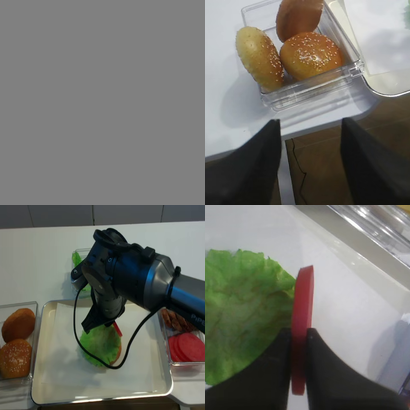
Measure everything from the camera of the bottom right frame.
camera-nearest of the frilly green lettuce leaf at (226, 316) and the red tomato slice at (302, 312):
The red tomato slice
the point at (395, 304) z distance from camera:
0.240 metres
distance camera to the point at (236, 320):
0.171 metres
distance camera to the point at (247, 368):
0.075 metres
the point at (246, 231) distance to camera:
0.185 metres
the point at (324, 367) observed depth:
0.077 metres
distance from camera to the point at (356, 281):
0.223 metres
